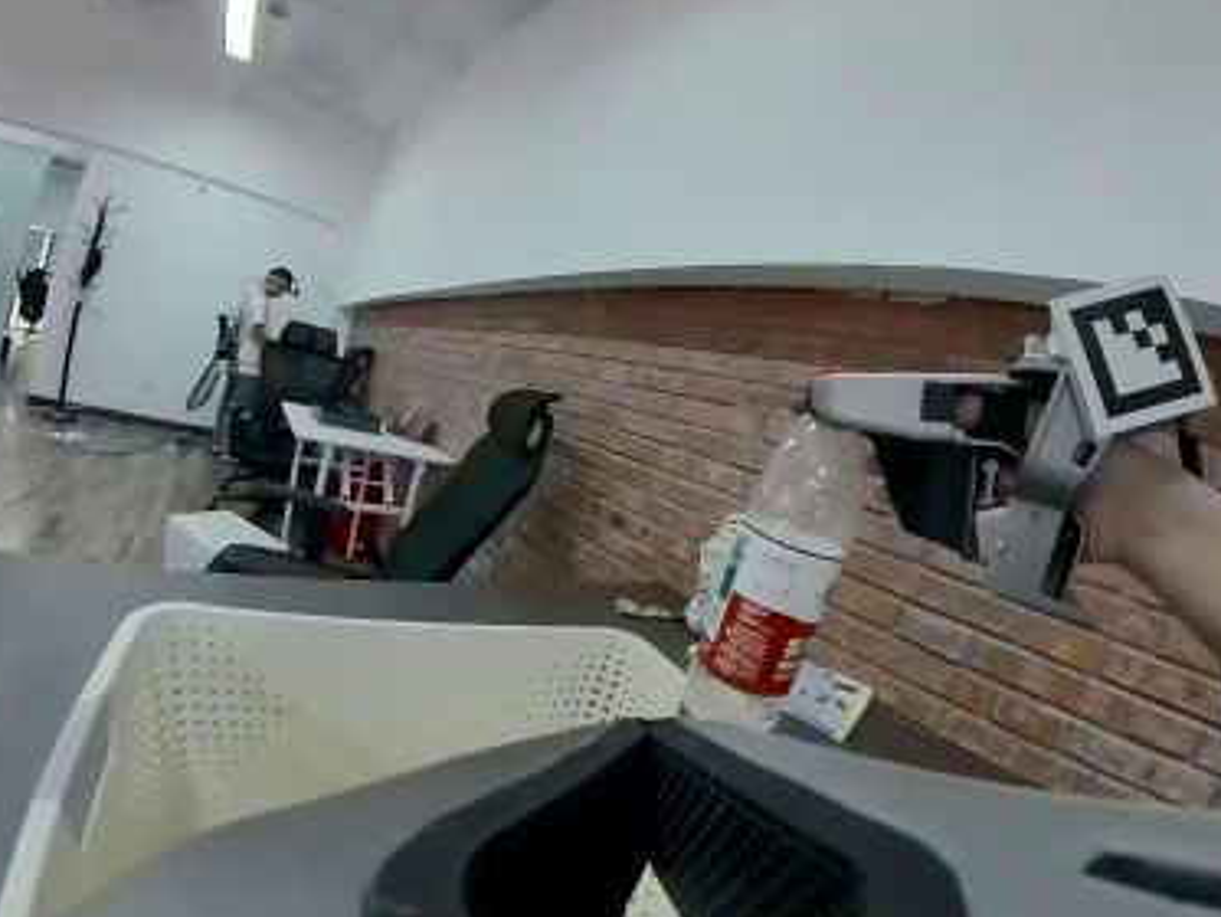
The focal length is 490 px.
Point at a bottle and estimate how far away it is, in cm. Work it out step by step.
Pixel: (810, 492)
Opposite edges: (737, 561), (822, 595)
Size in pixels = √((822 − 737)² + (595 − 561)²) = 92 px
Actual size ≈ 5.3 cm
Distance = focal length × actual size / size in pixels = 490 × 5.3 / 92 = 28.2 cm
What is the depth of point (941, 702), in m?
0.66
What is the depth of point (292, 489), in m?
1.25
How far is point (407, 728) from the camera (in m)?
0.32
